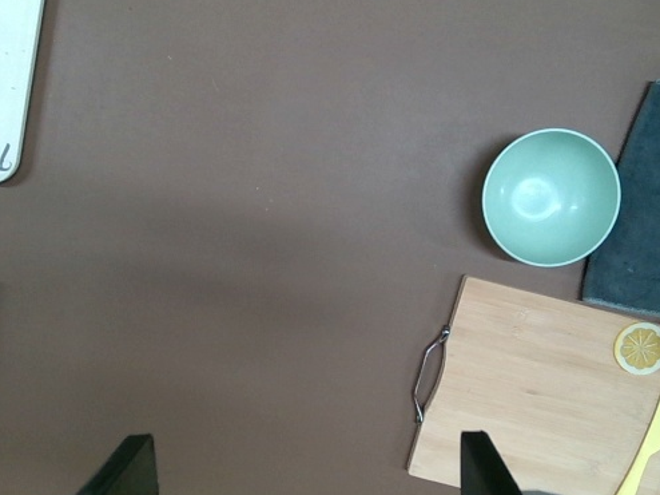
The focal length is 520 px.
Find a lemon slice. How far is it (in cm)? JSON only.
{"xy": [641, 344], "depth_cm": 55.3}
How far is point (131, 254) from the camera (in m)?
0.570
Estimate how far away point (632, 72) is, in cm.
52.9
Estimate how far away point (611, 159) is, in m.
0.492
